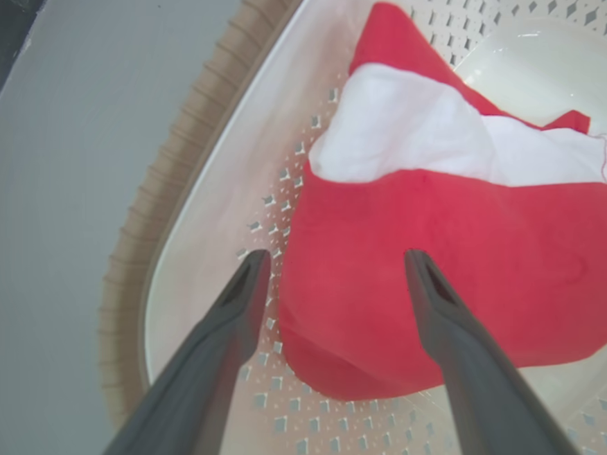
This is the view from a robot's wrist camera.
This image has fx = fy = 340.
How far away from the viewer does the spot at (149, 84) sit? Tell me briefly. Roughly 0.311 metres.
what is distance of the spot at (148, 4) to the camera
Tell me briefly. The depth is 0.313 metres.
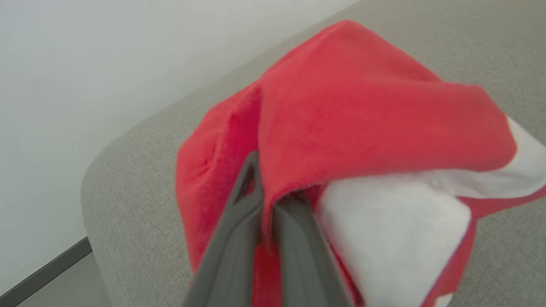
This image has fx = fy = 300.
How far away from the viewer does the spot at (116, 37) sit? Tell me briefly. Roughly 0.550 metres.
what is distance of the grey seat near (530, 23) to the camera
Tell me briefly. The depth is 0.376 metres.
